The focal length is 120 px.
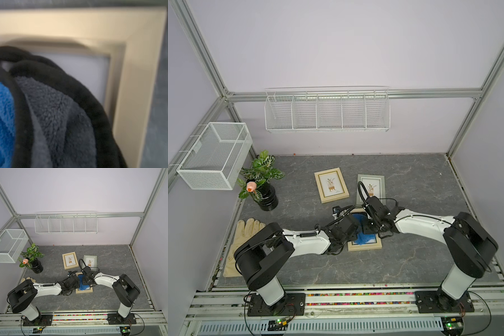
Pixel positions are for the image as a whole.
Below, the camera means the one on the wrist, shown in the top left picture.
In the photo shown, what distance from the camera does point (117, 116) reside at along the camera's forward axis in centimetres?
9.4

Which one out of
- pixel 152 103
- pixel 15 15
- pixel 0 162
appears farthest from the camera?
pixel 152 103

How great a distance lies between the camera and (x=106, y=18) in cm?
8.7

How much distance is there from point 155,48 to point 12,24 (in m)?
0.100

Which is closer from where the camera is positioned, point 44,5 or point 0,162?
point 0,162

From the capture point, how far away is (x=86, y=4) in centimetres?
10.3

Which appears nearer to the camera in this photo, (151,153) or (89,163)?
(89,163)

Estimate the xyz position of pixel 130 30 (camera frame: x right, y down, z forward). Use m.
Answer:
(0.027, -0.031, 0.088)

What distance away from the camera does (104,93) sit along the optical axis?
10.5cm

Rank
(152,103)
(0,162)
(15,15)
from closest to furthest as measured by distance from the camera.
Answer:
1. (0,162)
2. (15,15)
3. (152,103)

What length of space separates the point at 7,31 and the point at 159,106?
0.129m

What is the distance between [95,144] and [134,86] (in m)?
0.045

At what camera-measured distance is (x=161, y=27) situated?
87mm

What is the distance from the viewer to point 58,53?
102 millimetres

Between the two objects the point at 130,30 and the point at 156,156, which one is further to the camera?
the point at 156,156

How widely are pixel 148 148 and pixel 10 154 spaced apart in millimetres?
102

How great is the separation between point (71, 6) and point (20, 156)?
0.106 metres

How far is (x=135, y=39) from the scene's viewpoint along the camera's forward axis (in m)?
0.088

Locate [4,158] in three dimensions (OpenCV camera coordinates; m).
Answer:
(-0.048, 0.043, 0.062)

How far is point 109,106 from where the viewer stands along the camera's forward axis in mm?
100

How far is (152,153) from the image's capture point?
0.109 meters

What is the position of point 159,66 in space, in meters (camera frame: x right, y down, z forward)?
(0.052, -0.011, 0.106)
